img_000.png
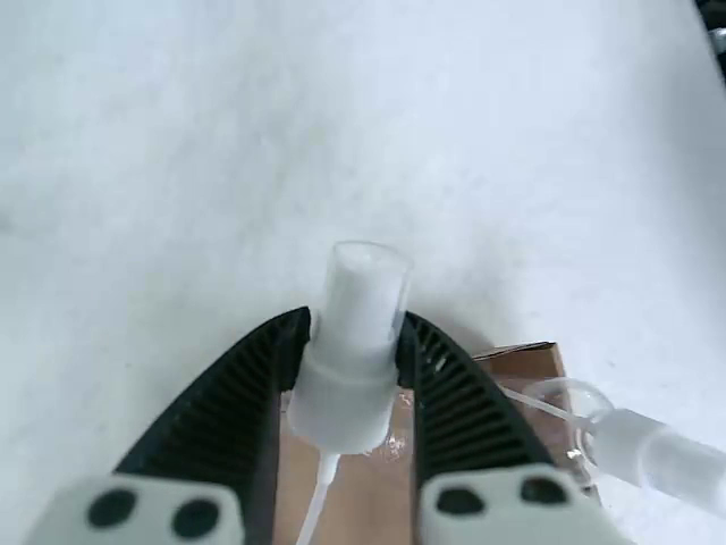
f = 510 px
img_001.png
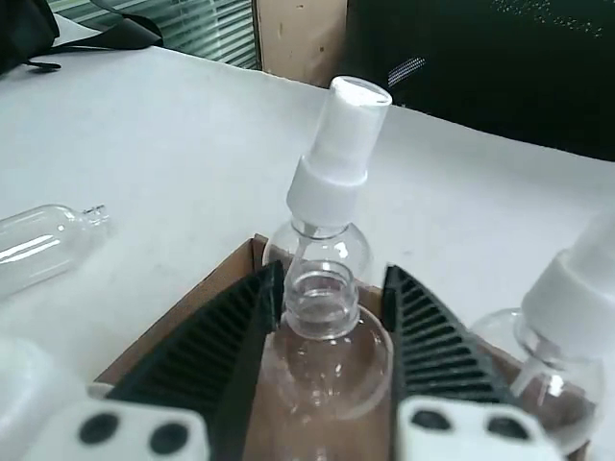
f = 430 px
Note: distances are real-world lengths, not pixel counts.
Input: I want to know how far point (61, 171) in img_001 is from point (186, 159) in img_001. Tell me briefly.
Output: Approximately 10.0 cm.
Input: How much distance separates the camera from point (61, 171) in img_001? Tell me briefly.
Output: The depth is 36.1 cm.
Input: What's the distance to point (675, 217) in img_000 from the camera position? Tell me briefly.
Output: 34.0 cm from the camera.
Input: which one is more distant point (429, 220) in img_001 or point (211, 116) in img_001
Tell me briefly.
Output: I'd go with point (211, 116) in img_001.
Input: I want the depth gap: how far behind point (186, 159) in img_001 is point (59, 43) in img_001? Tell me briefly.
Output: Around 18.4 cm deeper.
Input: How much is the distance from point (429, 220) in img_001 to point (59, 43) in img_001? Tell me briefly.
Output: That's roughly 53.7 cm.
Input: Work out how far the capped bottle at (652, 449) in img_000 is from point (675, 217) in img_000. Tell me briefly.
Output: Just about 22.7 cm.
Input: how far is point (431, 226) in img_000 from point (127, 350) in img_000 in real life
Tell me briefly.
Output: Around 16.5 cm, point to point.
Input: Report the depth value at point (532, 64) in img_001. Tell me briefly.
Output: I'd estimate 43.1 cm.
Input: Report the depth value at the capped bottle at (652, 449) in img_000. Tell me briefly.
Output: Close to 16.6 cm.
